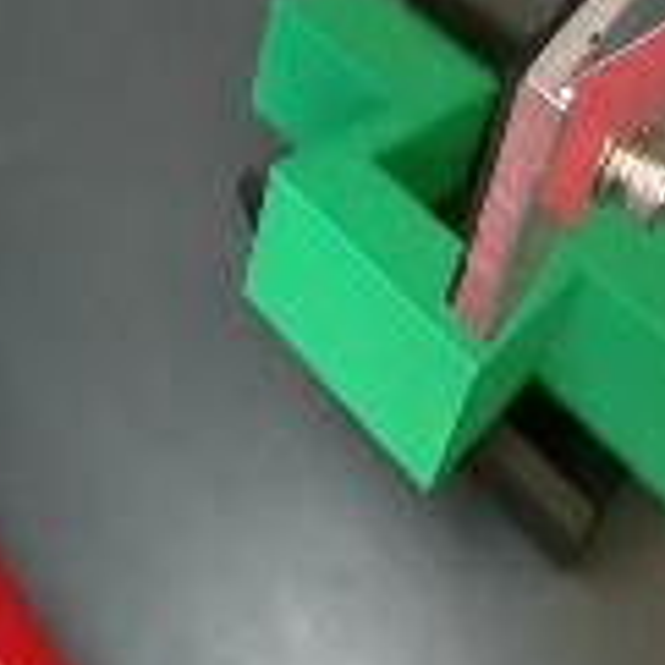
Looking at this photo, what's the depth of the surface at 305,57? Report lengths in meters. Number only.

0.260

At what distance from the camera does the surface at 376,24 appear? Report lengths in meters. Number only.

0.270

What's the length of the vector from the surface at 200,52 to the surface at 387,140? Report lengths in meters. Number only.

0.128

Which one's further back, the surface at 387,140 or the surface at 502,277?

surface at 387,140

